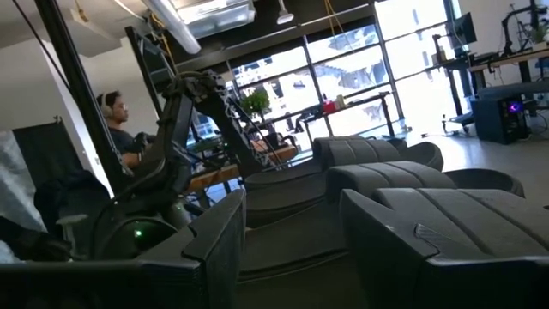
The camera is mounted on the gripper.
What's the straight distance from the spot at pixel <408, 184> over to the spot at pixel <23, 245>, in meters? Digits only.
0.91
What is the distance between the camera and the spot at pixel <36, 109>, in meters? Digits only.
3.18
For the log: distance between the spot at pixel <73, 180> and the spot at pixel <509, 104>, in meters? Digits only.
4.30
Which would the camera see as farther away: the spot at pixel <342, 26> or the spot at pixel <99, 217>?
spot at pixel <342, 26>
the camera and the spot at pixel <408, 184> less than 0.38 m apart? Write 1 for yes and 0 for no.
1
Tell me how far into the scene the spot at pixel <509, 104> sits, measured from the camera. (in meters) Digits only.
2.62
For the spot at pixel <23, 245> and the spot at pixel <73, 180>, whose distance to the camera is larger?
spot at pixel <73, 180>
